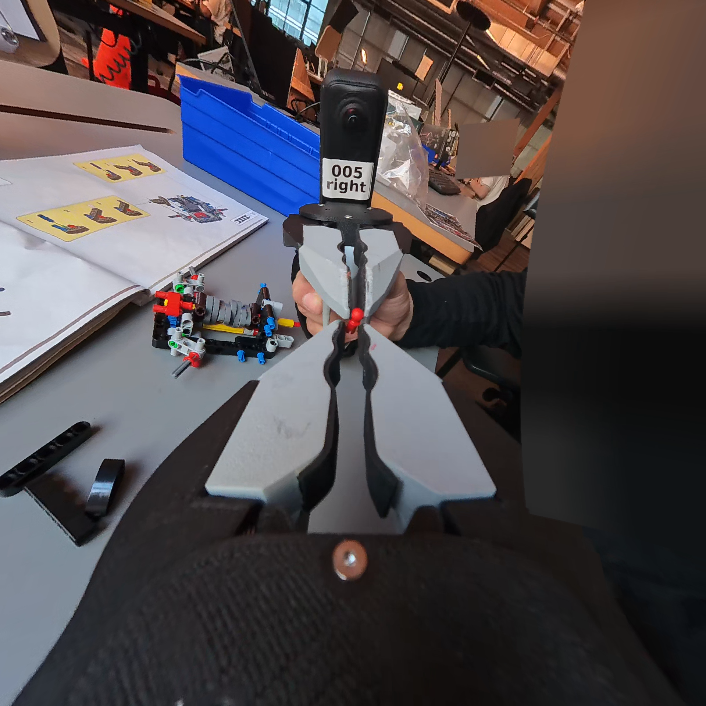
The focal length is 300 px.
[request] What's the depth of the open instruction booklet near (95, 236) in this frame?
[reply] 26 cm.
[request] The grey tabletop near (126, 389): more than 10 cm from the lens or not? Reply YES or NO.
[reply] YES.
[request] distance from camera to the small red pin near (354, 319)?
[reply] 14 cm.
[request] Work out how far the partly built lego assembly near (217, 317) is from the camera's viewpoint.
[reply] 23 cm.
